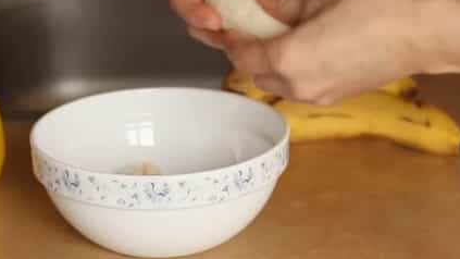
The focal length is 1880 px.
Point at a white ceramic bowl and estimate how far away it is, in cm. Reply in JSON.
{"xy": [187, 156], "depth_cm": 139.8}
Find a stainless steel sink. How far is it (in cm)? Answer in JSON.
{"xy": [53, 48], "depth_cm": 182.8}
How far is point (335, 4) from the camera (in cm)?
119.4
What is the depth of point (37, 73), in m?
1.816
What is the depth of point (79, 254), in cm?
130.7
